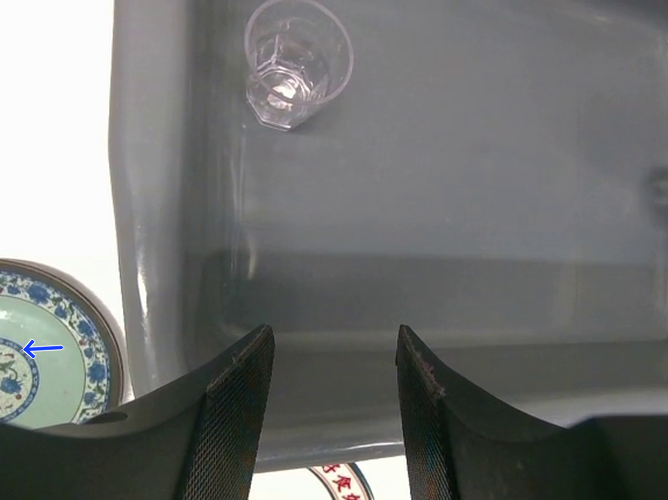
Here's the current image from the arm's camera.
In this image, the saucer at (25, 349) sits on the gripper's left.
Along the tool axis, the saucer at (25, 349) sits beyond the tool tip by 0.060 metres.
